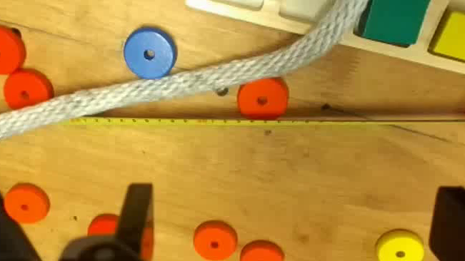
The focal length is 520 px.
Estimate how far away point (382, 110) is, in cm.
38.3
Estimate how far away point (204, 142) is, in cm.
41.2
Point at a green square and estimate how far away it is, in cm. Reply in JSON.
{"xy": [395, 14], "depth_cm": 32.6}
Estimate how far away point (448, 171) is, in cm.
40.0
